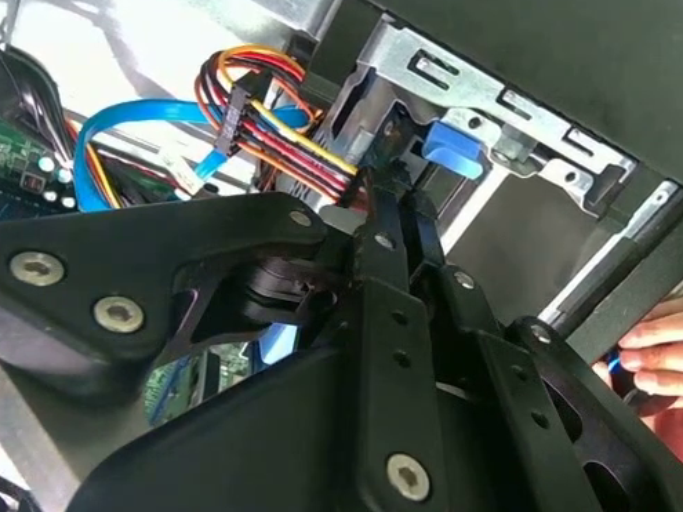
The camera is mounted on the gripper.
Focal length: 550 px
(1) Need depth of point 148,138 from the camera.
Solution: The range from the camera to point 148,138 is 29.7 centimeters.
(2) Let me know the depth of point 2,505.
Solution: The z-distance from the camera to point 2,505 is 34.7 centimeters.
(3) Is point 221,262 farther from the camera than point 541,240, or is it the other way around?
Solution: Looking at point 221,262 and point 541,240, the one further back is point 541,240.
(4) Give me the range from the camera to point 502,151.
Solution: The camera sees point 502,151 at a depth of 15.2 centimeters.
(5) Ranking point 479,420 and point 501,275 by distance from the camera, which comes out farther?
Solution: For point 479,420 versus point 501,275, the deeper object is point 501,275.
